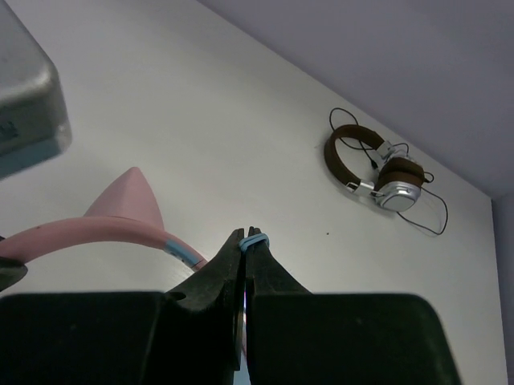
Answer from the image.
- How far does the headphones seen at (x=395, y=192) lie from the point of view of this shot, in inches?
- 21.5 in
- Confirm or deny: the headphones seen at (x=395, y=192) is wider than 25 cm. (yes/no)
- no
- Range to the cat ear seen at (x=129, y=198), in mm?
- 200 mm
